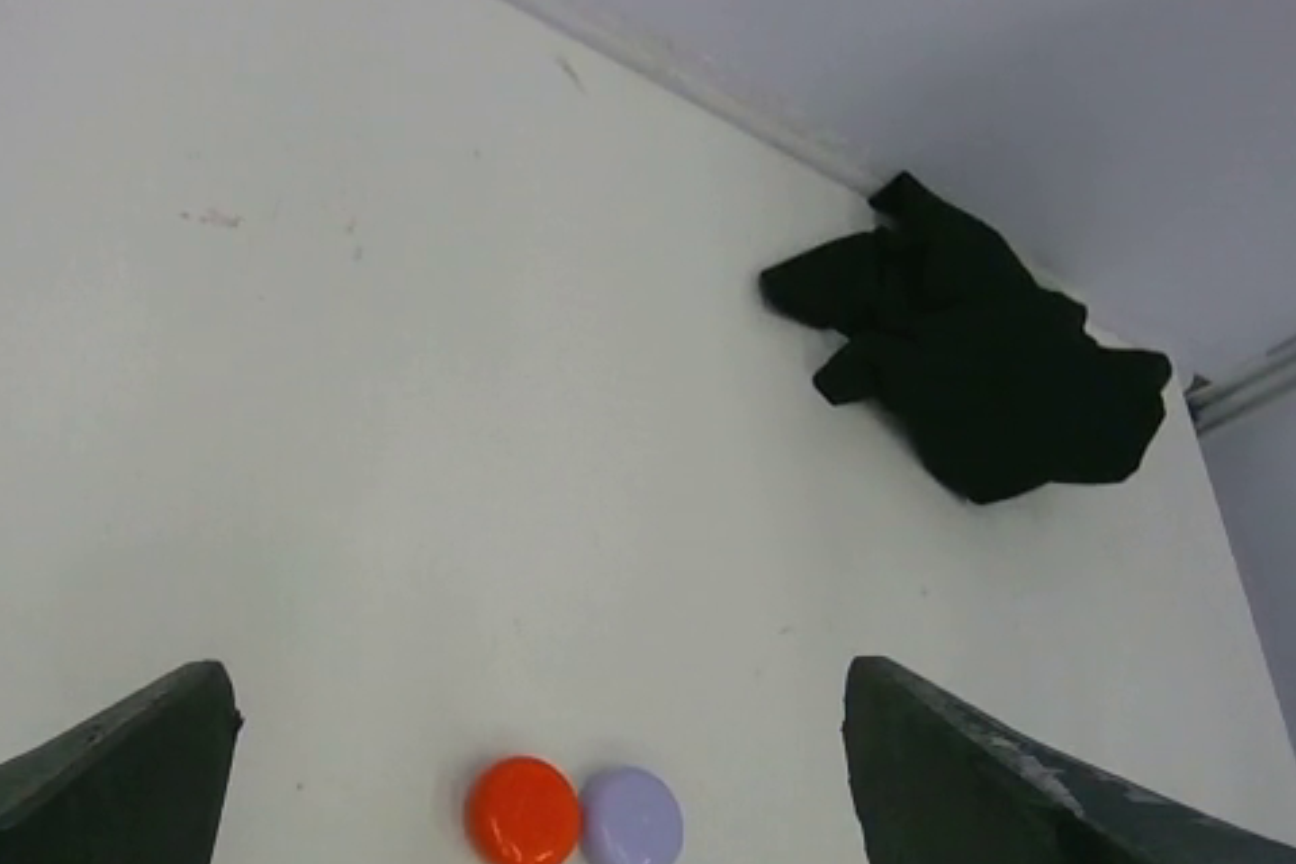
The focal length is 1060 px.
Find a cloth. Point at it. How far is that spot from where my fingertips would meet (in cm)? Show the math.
Where the fingertips would meet: at (534, 682), depth ≈ 14.9 cm
Cloth: at (1011, 400), depth ≈ 65.7 cm
Ahead = object depth - fingertip depth = 65.7 - 14.9 = 50.8 cm
Right of the fingertips ≈ 29.0 cm
Down from the fingertips ≈ -11.0 cm
Straight-line distance = √(ahead² + right² + down²) = √(50.8² + 29.0² + (-11.0)²) = 59.5 cm
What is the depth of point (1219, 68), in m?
0.708
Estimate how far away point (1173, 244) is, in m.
0.845
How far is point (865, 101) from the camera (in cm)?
74.1
